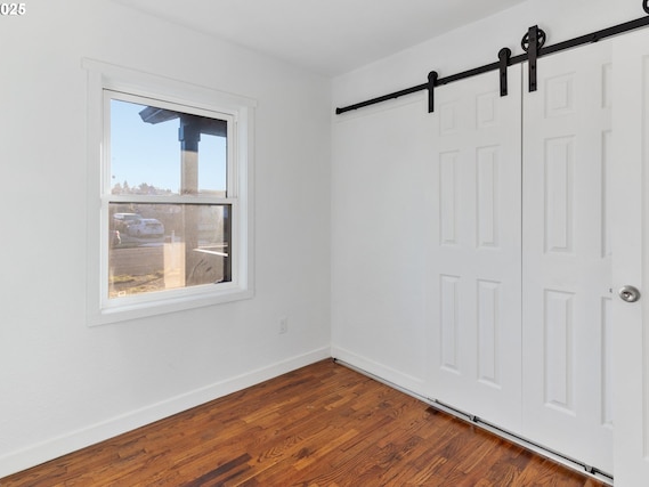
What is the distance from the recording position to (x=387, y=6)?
2.18 meters

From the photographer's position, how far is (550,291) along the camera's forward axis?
1.98 meters

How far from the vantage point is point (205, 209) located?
2.74 meters

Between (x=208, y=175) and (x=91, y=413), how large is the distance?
5.30 feet

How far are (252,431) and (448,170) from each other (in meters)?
2.00

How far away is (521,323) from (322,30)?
2180mm

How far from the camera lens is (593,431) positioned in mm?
1831

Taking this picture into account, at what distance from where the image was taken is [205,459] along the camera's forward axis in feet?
6.63

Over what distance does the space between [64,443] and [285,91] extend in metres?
2.68

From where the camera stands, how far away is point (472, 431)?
2218 millimetres

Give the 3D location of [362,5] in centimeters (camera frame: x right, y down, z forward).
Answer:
(22, -137, 218)

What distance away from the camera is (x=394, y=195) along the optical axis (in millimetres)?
2849

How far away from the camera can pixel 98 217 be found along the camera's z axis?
7.19 feet

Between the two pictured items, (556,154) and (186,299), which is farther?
(186,299)

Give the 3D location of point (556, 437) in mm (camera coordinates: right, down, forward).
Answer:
(1219, 1020, 1960)

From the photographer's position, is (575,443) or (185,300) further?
(185,300)

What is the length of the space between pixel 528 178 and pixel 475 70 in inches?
30.3

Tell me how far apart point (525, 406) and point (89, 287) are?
251 cm

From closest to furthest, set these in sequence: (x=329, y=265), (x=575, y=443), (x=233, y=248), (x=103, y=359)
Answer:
(x=575, y=443) < (x=103, y=359) < (x=233, y=248) < (x=329, y=265)

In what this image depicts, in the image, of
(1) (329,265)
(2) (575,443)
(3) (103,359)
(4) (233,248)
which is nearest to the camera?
(2) (575,443)

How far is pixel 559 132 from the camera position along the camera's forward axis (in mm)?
1914

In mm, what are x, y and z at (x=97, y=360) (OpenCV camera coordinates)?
(-1282, 665, 2211)

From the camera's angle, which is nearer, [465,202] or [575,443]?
[575,443]
